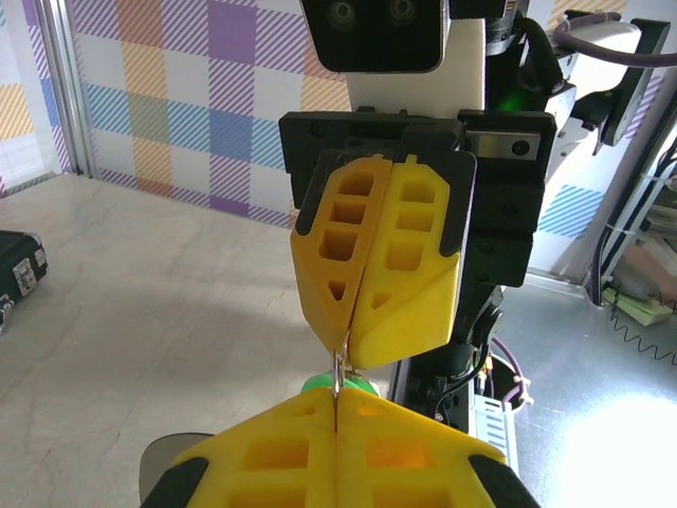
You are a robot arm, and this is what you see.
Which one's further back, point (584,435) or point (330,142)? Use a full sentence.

Of point (584,435) and point (330,142), the more distant from the viewpoint is point (584,435).

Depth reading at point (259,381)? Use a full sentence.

The range from the camera to point (259,381) is 45.9 cm.

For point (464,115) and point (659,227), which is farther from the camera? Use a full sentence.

Between point (464,115) and point (659,227), the greater distance from the camera belongs to point (659,227).

